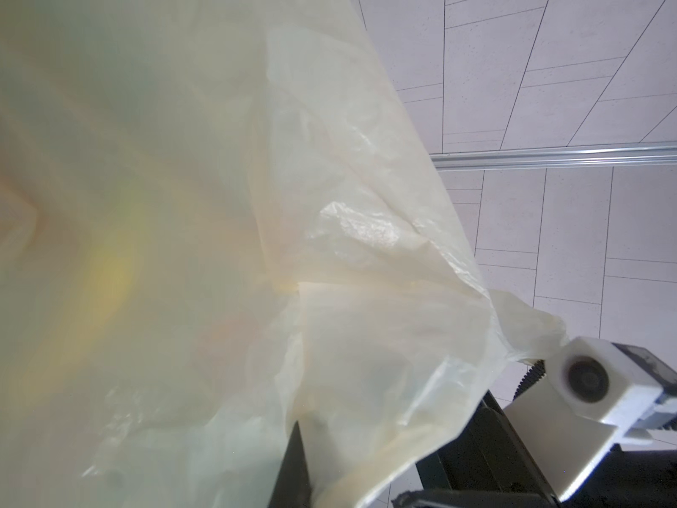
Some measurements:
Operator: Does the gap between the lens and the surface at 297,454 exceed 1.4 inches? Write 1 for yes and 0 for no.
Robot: 1
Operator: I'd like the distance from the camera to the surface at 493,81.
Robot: 59.4 centimeters.
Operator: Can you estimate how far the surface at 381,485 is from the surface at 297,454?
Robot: Around 2.2 centimeters.
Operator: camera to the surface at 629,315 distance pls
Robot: About 70.0 centimeters.
